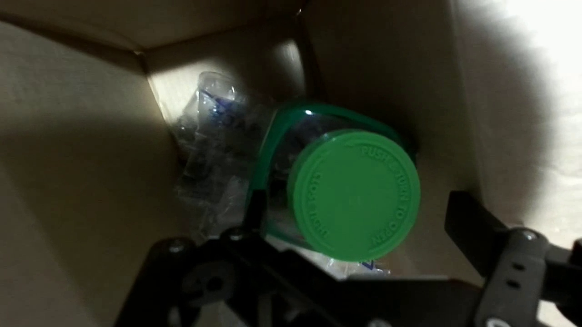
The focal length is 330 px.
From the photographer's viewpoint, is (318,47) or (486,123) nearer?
(486,123)

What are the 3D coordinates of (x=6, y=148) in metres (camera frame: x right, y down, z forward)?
(-0.120, -0.006, 0.140)

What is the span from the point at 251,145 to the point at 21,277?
0.203 metres

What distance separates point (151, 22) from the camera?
0.779ft

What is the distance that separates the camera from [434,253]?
0.200 metres

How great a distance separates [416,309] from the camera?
0.276 ft

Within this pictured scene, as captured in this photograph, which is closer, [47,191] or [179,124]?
[47,191]

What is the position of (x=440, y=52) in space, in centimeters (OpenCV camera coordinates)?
(5.8, -4.4, 13.2)

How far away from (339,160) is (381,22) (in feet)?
0.270

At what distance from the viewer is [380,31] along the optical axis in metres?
0.175

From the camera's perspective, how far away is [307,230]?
14.2 centimetres

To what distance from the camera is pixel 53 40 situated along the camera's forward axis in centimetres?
19.1

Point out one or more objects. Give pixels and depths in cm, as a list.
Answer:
- round green screw cap (356, 197): 14.2 cm

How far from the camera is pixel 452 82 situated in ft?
0.433

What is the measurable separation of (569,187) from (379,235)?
7.4cm

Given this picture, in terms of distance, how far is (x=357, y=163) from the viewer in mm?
139

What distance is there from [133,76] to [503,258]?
0.294 meters

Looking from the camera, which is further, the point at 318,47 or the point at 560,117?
the point at 318,47
